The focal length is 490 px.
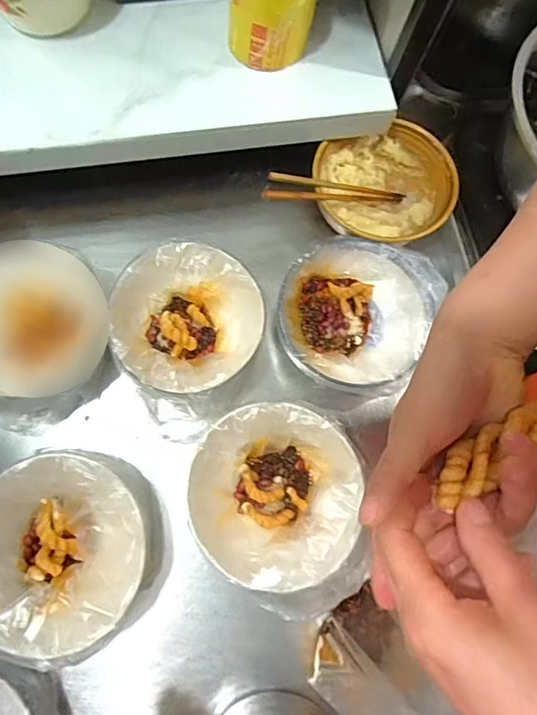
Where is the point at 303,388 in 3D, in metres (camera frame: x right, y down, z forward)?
(0.042, 0.037, 0.623)

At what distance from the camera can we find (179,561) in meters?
0.550

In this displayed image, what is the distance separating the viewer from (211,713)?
517 millimetres

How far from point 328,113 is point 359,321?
0.254 metres

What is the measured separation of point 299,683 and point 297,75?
68.9cm

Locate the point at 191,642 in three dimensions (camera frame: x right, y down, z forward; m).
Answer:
(-0.084, 0.302, 0.528)

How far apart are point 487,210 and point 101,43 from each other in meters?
0.547

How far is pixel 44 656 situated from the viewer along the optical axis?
437 millimetres

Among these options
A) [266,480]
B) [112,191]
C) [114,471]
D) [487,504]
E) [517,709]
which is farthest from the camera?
[112,191]

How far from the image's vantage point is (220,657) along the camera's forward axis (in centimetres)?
53.0

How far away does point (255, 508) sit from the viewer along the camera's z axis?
53.8 centimetres

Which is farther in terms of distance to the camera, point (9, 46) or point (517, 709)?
point (9, 46)

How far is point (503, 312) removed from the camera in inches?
12.67

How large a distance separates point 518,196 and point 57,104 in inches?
23.22

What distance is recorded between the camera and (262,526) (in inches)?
21.05

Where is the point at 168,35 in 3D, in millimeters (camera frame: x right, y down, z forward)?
(-127, -407, 584)

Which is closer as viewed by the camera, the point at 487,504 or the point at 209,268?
the point at 487,504

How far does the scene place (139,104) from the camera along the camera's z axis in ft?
1.787

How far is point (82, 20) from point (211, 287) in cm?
37.7

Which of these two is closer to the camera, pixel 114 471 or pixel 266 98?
pixel 114 471

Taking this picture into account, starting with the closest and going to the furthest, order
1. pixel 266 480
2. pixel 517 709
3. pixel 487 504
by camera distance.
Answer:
pixel 517 709
pixel 487 504
pixel 266 480

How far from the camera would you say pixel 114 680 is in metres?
0.514

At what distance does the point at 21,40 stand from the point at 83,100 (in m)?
0.113
